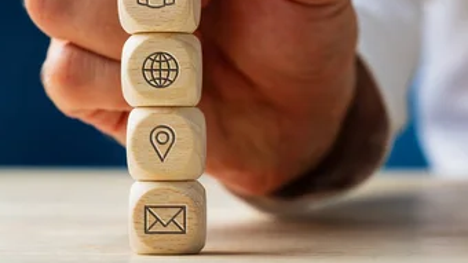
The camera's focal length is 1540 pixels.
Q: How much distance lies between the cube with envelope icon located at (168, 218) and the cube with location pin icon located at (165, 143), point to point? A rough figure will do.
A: 2 cm.
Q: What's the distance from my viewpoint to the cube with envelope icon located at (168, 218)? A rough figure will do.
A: 39 cm.
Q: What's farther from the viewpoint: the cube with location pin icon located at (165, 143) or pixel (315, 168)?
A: Pixel (315, 168).
